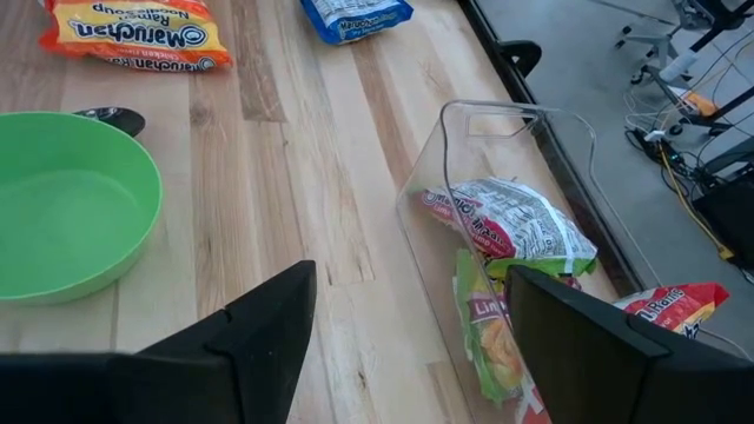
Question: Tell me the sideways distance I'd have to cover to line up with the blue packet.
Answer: 45 mm to the left.

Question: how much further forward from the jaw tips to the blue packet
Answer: Approx. 377 mm.

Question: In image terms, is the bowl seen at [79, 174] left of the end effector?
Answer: Yes.

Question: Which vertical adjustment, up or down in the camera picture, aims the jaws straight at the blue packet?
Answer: Up.

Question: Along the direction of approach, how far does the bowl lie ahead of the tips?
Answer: Approx. 158 mm.

